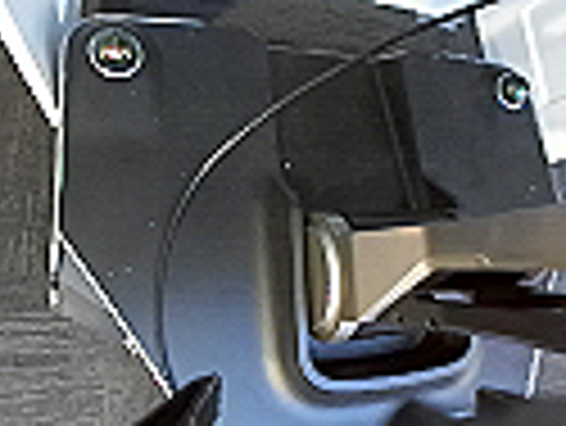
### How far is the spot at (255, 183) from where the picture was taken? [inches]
Roughly 17.4 inches from the viewpoint.

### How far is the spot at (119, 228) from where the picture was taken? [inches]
Roughly 15.1 inches from the viewpoint.

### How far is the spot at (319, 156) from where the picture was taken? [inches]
Roughly 20.2 inches from the viewpoint.

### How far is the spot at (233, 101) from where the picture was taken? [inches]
Roughly 18.1 inches from the viewpoint.

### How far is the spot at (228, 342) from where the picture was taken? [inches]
Roughly 15.3 inches from the viewpoint.

